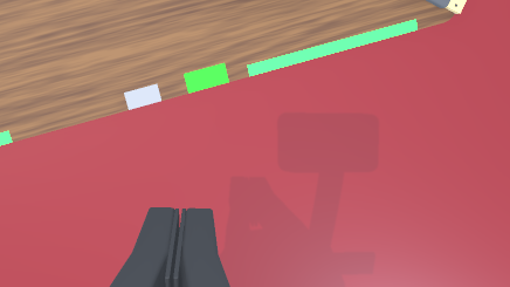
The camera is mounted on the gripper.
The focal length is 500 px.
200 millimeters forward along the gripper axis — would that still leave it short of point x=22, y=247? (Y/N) N
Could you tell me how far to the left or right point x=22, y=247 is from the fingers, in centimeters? Probably 11.0 centimeters left.
